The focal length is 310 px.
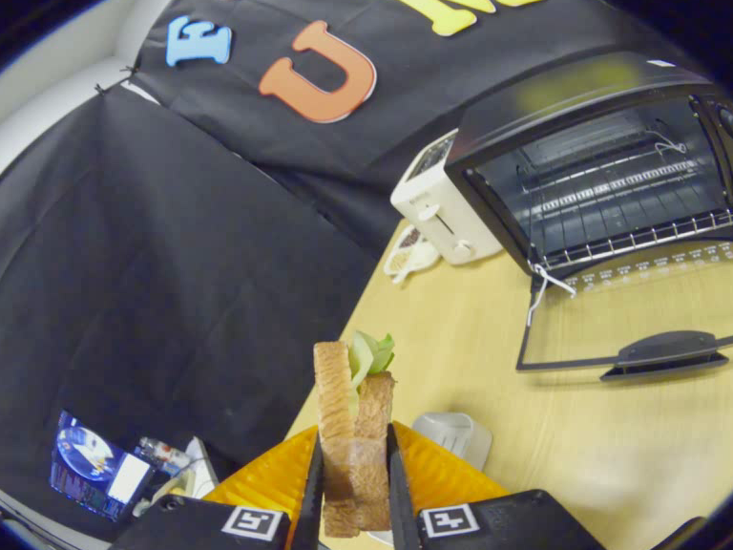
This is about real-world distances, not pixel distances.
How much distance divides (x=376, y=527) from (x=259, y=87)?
0.999 meters

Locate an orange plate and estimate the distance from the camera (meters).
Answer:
(445, 477), 0.081 meters

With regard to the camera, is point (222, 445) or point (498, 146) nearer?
point (498, 146)

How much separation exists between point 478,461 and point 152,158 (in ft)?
3.577

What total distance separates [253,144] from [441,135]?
0.563 m

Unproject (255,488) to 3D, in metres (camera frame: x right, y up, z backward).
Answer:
(-0.036, -0.077, -0.073)

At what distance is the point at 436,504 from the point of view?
0.065 metres

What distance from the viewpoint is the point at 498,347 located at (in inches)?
12.00

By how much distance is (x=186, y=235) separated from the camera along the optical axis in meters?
0.776

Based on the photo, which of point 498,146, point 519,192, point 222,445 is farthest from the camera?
point 222,445

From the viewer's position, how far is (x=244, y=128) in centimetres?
81.0

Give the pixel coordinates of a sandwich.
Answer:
[354, 414]

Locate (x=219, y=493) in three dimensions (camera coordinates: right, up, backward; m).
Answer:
(-0.046, -0.076, -0.066)

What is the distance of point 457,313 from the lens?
1.321 feet

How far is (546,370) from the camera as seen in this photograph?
8.09 inches

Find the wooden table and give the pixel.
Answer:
(596, 435)

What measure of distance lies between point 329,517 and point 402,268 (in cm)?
51.3

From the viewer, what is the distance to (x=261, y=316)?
33.51 inches

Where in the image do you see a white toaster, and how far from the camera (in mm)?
(440, 204), 379 mm

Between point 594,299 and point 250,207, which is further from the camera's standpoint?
point 250,207

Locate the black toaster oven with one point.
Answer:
(596, 163)

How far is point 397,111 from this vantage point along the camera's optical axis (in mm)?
616
